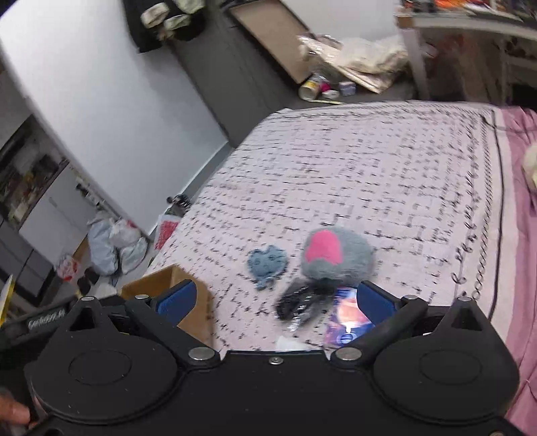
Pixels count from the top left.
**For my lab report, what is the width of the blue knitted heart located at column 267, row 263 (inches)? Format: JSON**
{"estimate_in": 2.6}

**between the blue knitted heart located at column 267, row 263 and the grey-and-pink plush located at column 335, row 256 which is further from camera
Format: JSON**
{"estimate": "blue knitted heart"}

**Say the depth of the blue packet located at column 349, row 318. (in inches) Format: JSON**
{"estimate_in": 9.9}

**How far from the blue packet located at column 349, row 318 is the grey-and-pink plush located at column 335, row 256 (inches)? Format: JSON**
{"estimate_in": 2.8}

